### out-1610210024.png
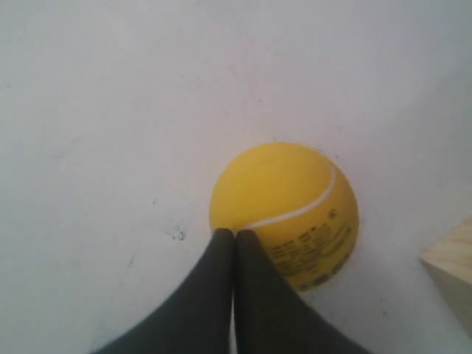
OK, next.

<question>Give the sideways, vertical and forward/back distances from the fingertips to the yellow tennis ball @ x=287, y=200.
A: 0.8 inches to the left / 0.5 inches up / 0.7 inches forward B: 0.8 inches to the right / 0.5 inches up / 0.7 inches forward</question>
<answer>B</answer>
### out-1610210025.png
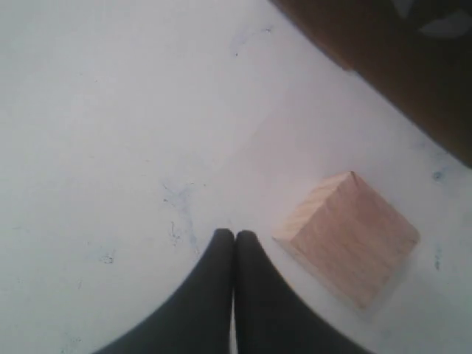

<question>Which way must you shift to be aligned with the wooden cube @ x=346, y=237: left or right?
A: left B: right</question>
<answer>B</answer>
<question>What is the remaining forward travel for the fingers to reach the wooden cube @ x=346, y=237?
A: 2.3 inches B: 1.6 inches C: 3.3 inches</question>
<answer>C</answer>
